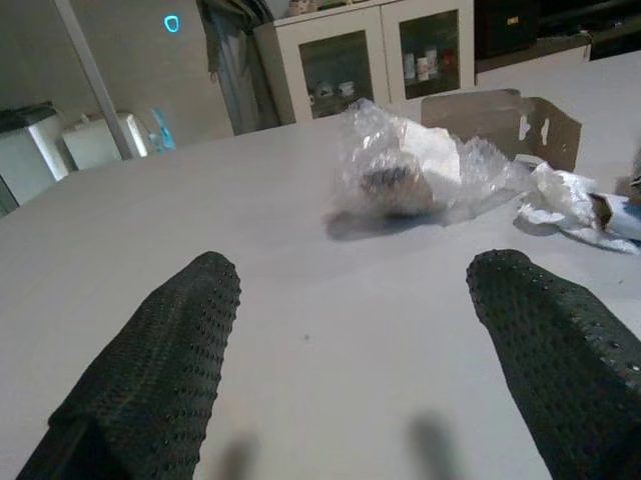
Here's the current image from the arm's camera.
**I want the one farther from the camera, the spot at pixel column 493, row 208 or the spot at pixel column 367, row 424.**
spot at pixel column 493, row 208

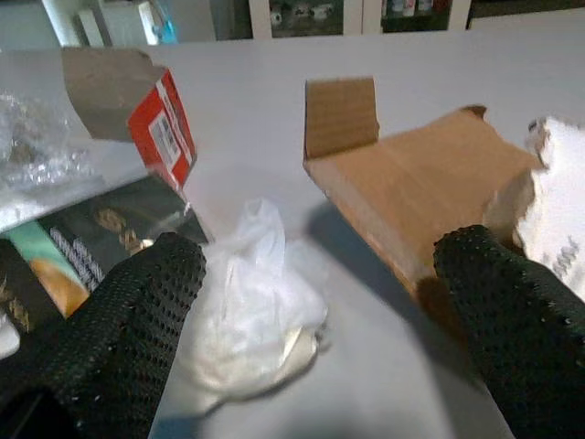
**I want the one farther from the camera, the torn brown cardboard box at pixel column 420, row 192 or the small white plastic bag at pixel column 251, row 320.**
torn brown cardboard box

